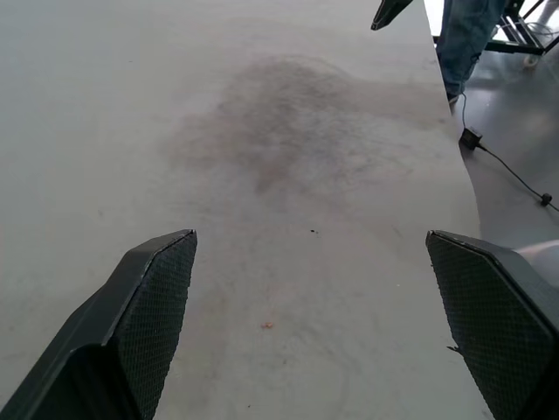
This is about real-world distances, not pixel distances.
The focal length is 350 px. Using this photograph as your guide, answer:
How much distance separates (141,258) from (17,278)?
0.577 ft

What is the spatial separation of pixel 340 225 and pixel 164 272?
0.558 ft

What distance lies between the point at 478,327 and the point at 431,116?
296 millimetres

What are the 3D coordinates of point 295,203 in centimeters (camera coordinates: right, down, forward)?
(1.1, -0.6, 24.6)

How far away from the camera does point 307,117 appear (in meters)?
0.310

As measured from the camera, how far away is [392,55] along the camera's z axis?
39.6cm

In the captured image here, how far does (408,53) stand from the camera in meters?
0.402

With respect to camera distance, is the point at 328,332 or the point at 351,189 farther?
the point at 351,189

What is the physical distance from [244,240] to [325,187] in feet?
0.247

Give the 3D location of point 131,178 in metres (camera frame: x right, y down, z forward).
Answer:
(-0.110, -0.024, 0.253)

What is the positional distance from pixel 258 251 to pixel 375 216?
87 millimetres

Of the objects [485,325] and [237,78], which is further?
[237,78]

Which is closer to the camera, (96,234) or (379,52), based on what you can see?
(96,234)

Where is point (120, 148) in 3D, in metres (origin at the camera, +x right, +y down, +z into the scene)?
(-0.128, -0.051, 0.273)

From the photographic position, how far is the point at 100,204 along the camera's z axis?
0.236 meters

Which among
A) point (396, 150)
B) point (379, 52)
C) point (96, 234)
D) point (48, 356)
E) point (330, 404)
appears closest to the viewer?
point (48, 356)

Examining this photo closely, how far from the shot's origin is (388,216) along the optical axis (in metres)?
0.243

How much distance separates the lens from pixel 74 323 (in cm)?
6.1

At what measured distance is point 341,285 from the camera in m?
0.207

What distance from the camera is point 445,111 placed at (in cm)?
33.7

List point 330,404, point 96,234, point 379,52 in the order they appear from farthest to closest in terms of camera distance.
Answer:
point 379,52, point 96,234, point 330,404

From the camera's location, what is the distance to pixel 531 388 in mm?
61
